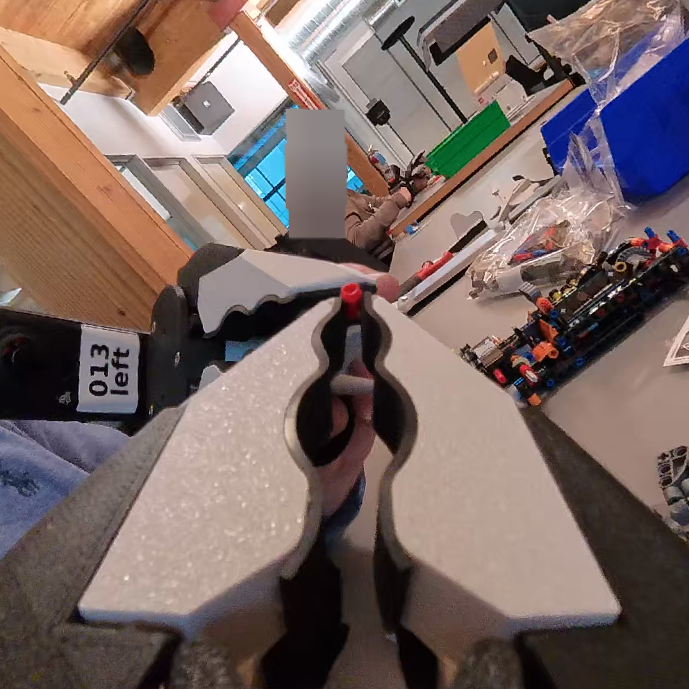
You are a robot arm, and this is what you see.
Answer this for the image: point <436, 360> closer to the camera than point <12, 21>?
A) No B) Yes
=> B)
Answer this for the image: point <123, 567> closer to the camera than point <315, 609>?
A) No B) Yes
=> B)
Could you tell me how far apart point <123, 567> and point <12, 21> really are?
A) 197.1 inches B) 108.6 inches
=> A)
